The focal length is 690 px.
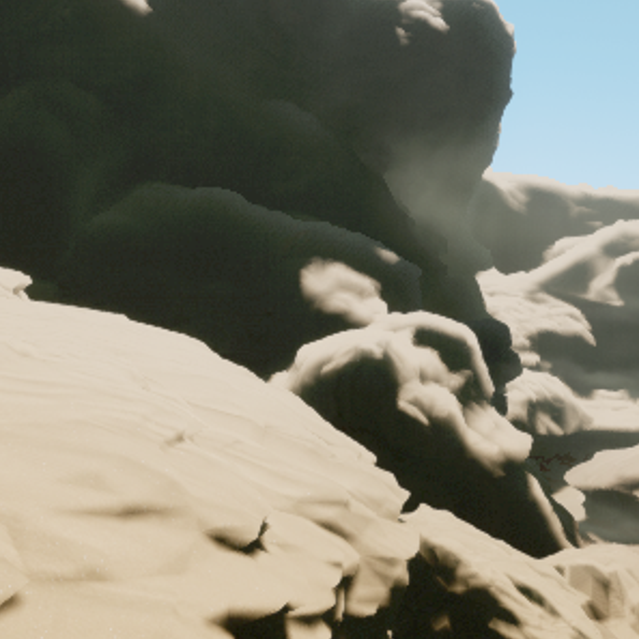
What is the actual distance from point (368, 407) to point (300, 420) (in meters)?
5.67

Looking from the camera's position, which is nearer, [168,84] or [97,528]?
[97,528]

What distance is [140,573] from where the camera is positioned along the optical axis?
688 cm

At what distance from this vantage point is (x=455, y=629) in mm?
13065

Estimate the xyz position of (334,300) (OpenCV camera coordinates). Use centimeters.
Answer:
(67, -60, 2850)

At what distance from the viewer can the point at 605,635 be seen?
1501cm

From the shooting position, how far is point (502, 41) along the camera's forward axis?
53.5 meters

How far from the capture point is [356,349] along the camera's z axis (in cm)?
2087

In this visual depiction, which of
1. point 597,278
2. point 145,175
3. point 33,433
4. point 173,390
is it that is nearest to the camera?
point 33,433

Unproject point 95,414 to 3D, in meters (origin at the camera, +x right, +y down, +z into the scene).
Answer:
(-2.96, 1.31, 9.23)

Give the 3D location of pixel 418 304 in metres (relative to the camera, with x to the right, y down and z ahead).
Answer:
(4.82, -0.53, 33.59)

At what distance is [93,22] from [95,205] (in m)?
8.80

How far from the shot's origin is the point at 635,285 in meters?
64.9

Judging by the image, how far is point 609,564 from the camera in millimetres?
17695

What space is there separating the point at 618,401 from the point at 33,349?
5362 centimetres

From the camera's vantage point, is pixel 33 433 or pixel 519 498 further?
pixel 519 498

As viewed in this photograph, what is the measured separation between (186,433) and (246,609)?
12.0 ft

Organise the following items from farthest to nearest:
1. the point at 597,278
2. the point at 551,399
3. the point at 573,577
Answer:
the point at 597,278
the point at 551,399
the point at 573,577

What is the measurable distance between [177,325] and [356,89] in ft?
79.7

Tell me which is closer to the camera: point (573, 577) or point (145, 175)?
point (573, 577)

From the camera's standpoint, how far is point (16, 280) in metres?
20.7

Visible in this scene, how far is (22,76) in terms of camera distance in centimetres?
3631

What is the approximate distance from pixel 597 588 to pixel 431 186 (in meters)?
35.9
